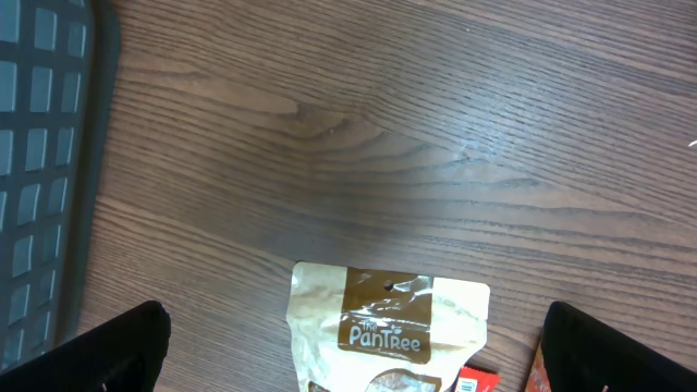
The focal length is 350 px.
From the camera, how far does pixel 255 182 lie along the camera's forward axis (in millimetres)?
282

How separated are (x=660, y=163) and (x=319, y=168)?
0.809 ft

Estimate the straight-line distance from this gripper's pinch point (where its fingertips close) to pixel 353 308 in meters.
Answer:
0.19

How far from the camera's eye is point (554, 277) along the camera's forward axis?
27.2 cm

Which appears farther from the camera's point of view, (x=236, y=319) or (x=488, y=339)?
(x=236, y=319)

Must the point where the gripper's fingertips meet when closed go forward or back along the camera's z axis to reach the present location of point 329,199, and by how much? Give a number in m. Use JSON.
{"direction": "forward", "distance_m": 0.183}

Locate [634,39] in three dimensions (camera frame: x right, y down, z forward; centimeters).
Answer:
(19.3, -10.7, 23.8)

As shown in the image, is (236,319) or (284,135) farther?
(236,319)

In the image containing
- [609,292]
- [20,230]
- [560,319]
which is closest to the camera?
[560,319]

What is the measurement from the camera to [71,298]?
30.5 cm

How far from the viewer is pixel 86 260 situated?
0.31 meters

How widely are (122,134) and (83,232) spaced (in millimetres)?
92

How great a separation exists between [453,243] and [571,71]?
148 millimetres

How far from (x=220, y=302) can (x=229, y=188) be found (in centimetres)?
10.1

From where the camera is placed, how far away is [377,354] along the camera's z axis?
26.7 cm

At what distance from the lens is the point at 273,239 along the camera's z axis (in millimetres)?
289

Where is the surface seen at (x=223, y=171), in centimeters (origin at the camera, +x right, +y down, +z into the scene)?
(-10.1, -2.0, 28.3)

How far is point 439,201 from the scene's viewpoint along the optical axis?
27.0cm

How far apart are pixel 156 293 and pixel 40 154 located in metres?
0.15

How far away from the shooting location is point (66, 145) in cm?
23.9

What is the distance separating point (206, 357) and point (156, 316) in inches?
10.50

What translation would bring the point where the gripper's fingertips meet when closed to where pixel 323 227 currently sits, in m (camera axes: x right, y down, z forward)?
(-0.020, -0.010, 0.188)

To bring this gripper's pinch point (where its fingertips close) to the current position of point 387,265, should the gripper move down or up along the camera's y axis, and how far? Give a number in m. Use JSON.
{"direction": "down", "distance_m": 0.021}

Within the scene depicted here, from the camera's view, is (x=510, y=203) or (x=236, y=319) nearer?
(x=510, y=203)

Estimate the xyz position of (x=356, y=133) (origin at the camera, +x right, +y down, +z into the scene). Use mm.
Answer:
(5, -48, 267)

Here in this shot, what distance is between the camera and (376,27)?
9.95 inches

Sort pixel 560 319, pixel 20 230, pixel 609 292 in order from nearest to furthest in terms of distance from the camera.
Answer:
pixel 560 319
pixel 20 230
pixel 609 292
